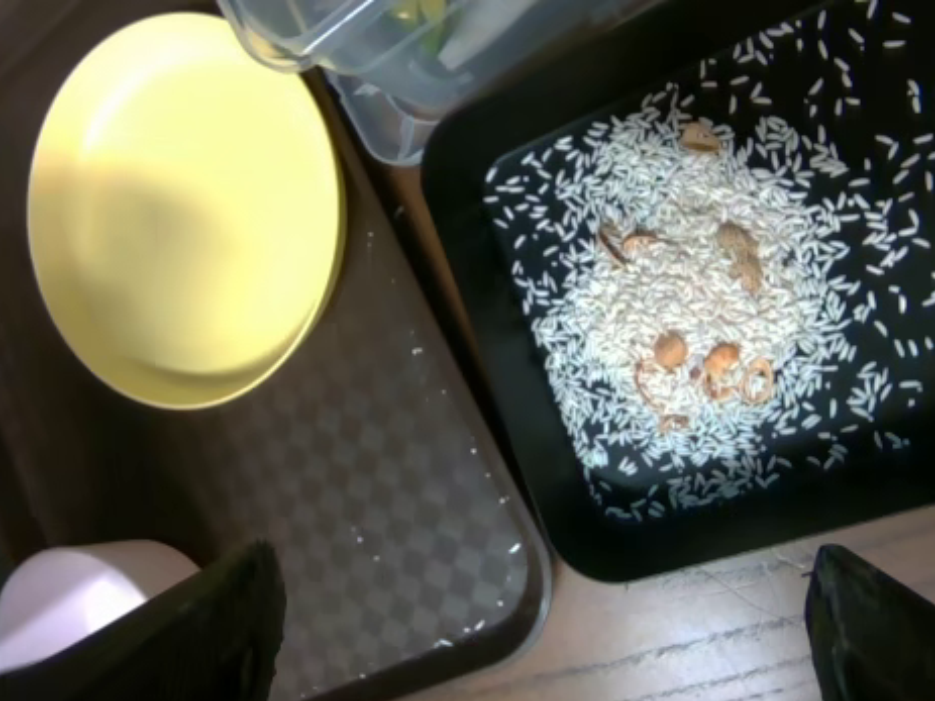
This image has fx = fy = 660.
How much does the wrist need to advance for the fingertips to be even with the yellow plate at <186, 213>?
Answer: 25.7 cm in the pointing direction.
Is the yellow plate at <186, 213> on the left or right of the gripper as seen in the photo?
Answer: I'm going with left.
